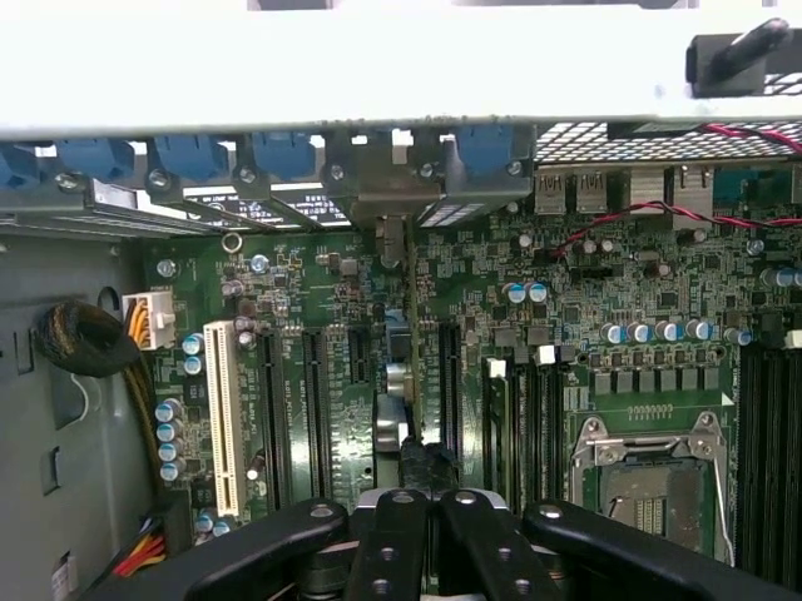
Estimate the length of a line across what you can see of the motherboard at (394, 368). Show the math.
Actual size: about 28.9 cm
Endpoints: (152, 357), (770, 387)
Size in the image = sqrt((770 - 152)^2 + (387 - 357)^2) = 619 px
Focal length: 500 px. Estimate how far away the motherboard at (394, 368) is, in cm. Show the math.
Depth = focal length * actual size / size in the image = 500 * 28.9 / 619 = 23.3 cm
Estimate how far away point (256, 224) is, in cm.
19.5
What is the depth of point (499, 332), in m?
0.225
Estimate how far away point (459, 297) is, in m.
0.226
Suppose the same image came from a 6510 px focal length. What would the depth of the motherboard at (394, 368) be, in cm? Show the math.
Depth = focal length * actual size / size in the image = 6510 * 28.9 / 619 = 303.9 cm
